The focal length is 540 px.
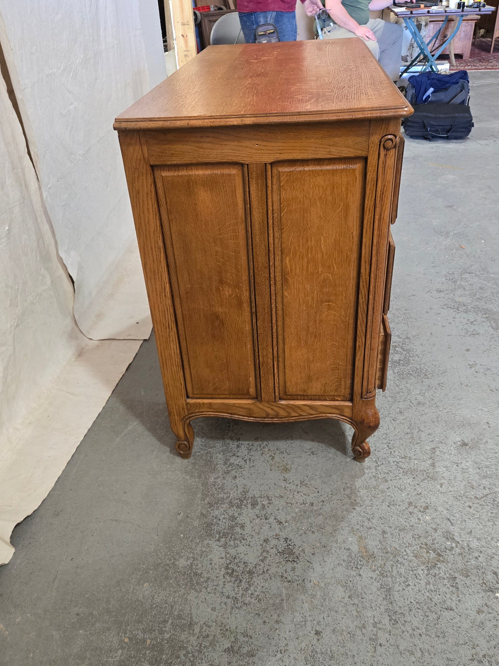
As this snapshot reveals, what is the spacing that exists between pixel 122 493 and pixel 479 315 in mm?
1524

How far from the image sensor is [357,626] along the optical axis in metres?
1.19

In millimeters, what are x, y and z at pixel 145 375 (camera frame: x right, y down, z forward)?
(-386, 158, 2007)

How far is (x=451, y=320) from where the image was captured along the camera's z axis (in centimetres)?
216

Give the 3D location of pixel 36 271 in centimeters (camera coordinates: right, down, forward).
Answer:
(-71, -21, 181)

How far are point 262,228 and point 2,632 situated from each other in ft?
3.54

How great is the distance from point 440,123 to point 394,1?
182 cm

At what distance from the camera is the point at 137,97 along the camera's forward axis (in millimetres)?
2801

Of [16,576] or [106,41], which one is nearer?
[16,576]

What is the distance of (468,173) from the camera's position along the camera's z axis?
11.5 ft

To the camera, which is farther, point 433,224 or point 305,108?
point 433,224

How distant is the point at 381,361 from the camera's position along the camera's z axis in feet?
5.03

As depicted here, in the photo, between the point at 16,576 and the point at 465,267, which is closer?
the point at 16,576

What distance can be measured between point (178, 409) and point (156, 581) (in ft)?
1.49

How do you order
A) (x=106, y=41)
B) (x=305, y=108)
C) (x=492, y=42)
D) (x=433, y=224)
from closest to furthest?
(x=305, y=108) → (x=106, y=41) → (x=433, y=224) → (x=492, y=42)

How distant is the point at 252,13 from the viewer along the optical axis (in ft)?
8.69

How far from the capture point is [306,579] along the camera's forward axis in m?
1.28

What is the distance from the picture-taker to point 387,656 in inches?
44.4

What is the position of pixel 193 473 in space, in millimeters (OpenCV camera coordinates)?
(-162, 408, 1590)

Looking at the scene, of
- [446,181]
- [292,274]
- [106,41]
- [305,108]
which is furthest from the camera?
[446,181]

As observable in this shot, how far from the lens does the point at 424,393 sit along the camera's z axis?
1.82 m

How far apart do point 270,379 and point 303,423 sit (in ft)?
1.17

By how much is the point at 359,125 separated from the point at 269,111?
0.19 m
